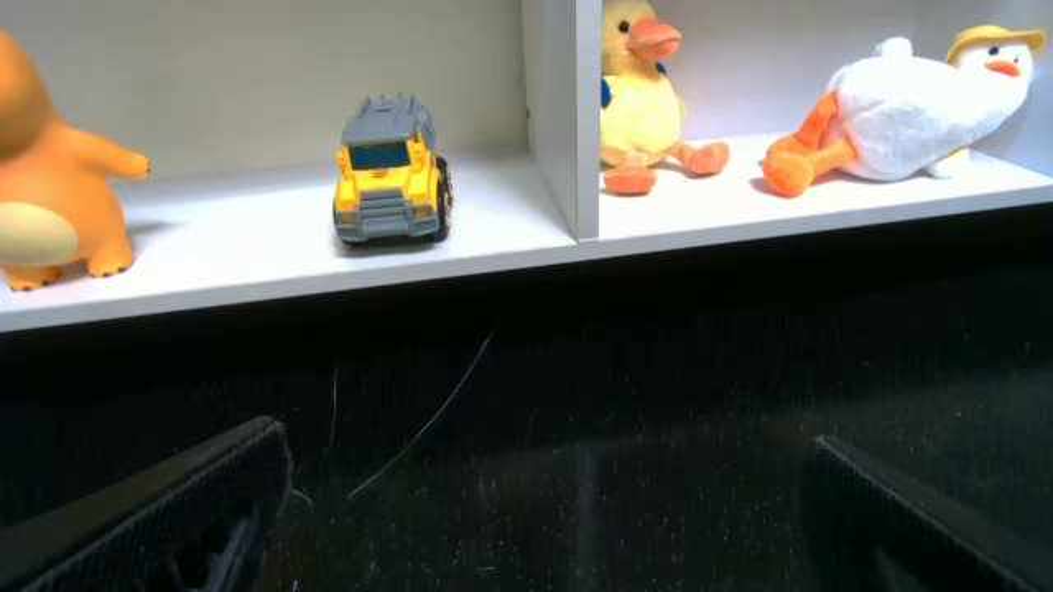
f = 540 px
The horizontal direction the plush duck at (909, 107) must move in the image to reach the yellow truck is left.
The plush duck is the target; the vertical direction the yellow truck needs to travel in the image is up.
